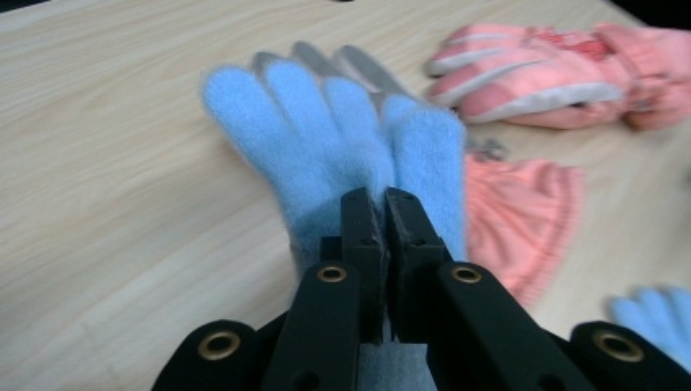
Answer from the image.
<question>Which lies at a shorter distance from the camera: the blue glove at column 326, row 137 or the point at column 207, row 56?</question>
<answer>The blue glove at column 326, row 137</answer>
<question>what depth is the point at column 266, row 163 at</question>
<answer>5.0 inches</answer>
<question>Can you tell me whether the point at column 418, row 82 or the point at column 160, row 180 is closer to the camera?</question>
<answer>The point at column 160, row 180</answer>
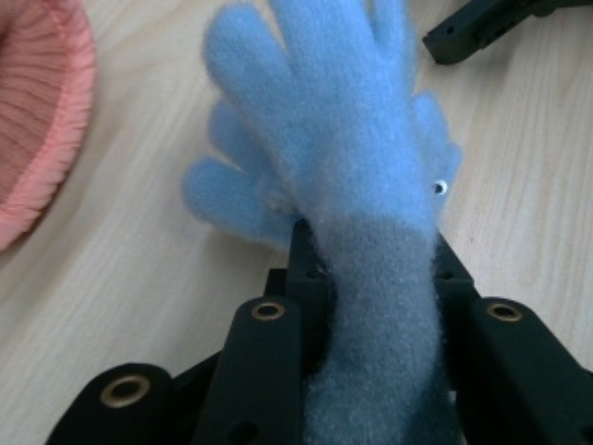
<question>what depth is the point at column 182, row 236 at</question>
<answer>5.6 inches</answer>
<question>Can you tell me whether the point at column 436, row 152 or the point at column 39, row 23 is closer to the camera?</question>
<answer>The point at column 436, row 152</answer>
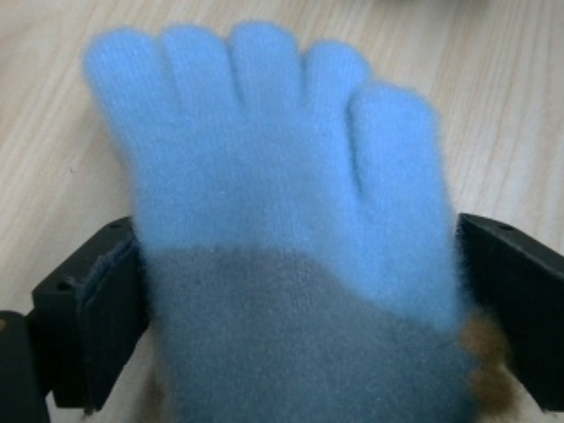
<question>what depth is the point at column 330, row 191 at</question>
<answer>3.3 inches</answer>
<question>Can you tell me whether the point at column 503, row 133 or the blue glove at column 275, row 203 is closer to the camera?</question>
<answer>The blue glove at column 275, row 203</answer>
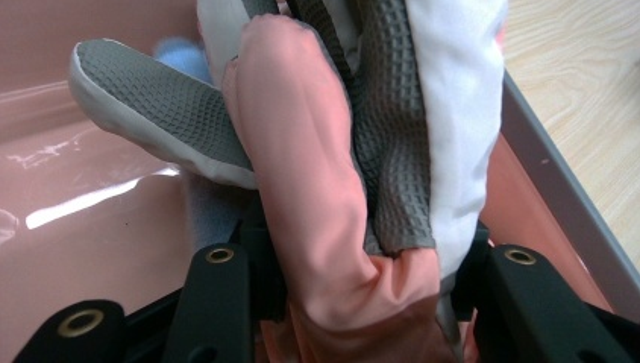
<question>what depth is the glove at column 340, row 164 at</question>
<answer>2.6 inches</answer>
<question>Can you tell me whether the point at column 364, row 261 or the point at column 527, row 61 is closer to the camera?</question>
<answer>The point at column 364, row 261</answer>
